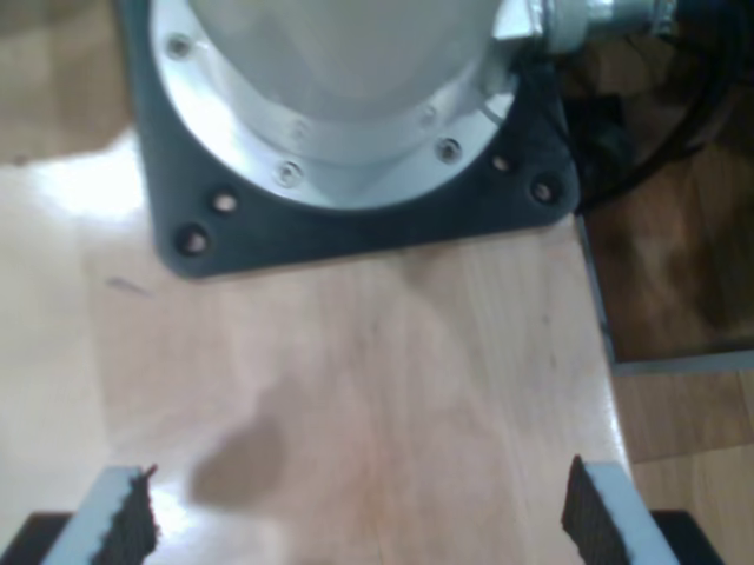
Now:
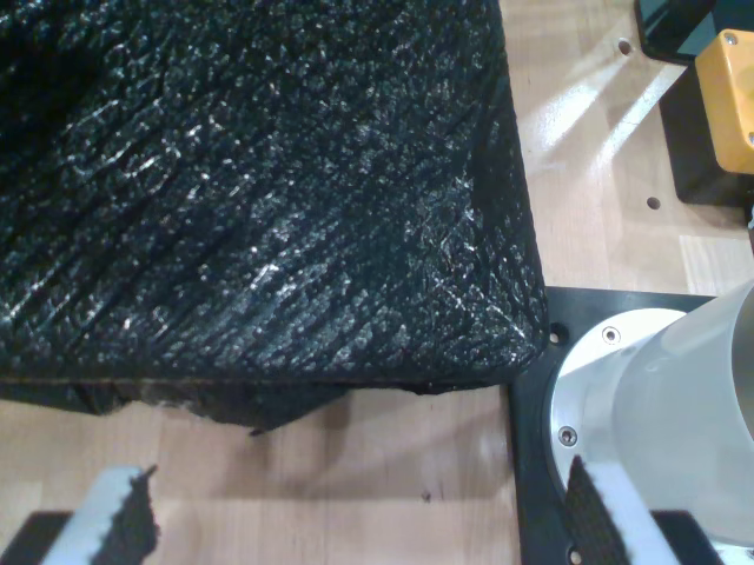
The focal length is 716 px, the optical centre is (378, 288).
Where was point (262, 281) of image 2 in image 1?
out of view
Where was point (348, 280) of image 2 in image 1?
out of view
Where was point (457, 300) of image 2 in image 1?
out of view
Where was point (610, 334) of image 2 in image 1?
out of view
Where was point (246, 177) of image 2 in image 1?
out of view
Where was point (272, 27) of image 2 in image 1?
out of view
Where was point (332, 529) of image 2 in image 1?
out of view
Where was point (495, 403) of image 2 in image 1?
[111, 34]
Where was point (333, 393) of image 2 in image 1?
out of view
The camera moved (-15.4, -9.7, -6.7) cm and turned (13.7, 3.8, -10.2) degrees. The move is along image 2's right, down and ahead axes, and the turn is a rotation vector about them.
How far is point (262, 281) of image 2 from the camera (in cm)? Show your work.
Match in image 1: out of view, so can't triangulate
Estimated depth: about 22.4 cm
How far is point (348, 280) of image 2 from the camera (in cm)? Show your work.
Match in image 1: out of view, so can't triangulate
Estimated depth: about 23.0 cm
